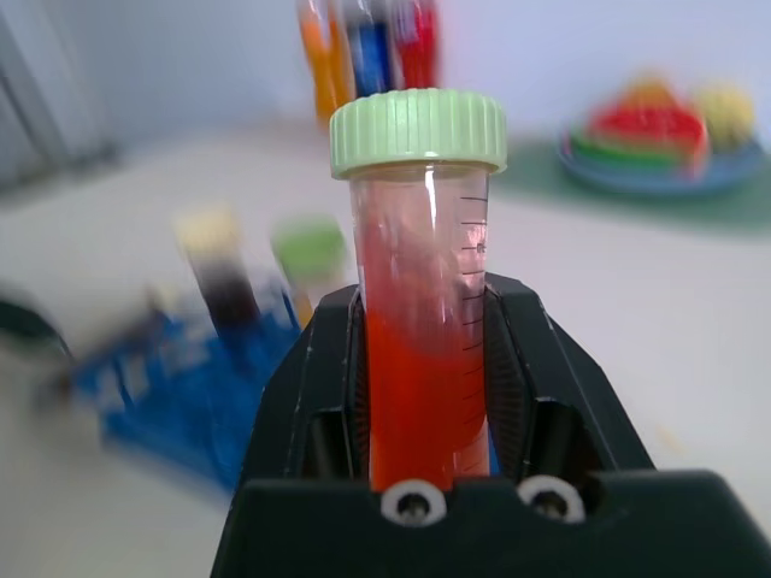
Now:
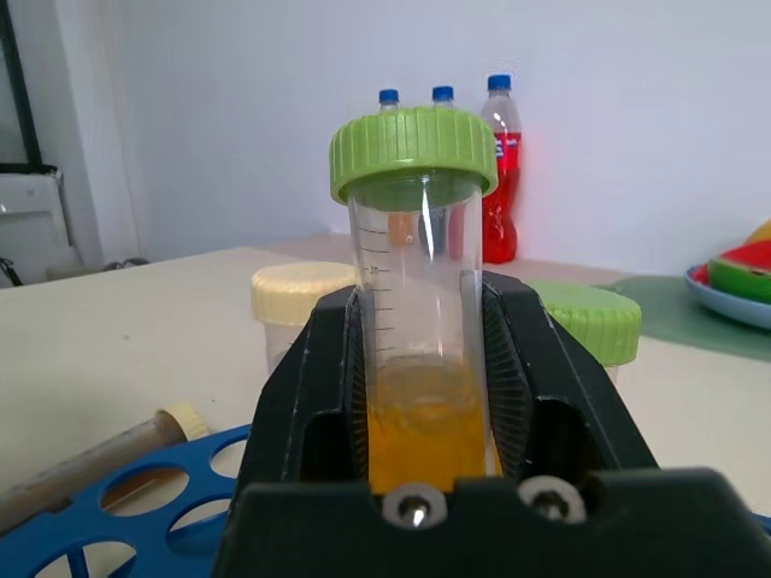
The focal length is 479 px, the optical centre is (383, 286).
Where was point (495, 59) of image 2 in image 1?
out of view
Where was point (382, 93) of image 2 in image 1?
out of view
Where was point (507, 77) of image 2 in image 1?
out of view
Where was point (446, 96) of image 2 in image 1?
out of view
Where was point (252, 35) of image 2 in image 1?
out of view
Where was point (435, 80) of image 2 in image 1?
out of view
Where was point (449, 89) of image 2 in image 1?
out of view
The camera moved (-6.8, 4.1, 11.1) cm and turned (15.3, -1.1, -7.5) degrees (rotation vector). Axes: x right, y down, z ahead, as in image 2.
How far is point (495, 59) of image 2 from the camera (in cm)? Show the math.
Same point in image 1: out of view, so can't triangulate
Depth ~ 64.9 cm
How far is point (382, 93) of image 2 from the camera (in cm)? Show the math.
Same point in image 1: out of view, so can't triangulate
Depth ~ 72.5 cm
